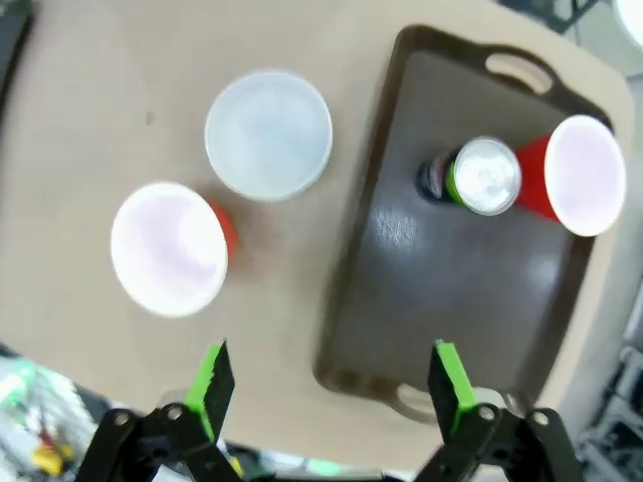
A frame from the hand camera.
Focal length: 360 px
Which is the closer of the two, point (19, 235) or point (445, 182)? point (445, 182)
How far into the scene is point (515, 89), counting from the camera? around 0.338 meters
From where this photo was taken, how far away is point (131, 333)? around 0.386 meters
What distance separates point (435, 80) from point (27, 118)? around 0.506 meters
How much distance separates the camera from point (435, 80)? around 0.339 meters
how about point (27, 118), is it farther than 0.71 meters from the camera nope
